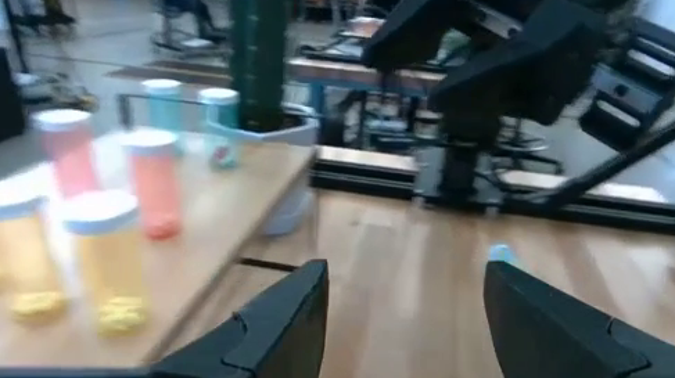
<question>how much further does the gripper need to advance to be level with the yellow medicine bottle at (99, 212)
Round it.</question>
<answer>7 cm.</answer>
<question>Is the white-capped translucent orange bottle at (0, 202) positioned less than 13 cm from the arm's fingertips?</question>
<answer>No.</answer>
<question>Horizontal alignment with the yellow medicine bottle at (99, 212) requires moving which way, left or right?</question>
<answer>Left.</answer>
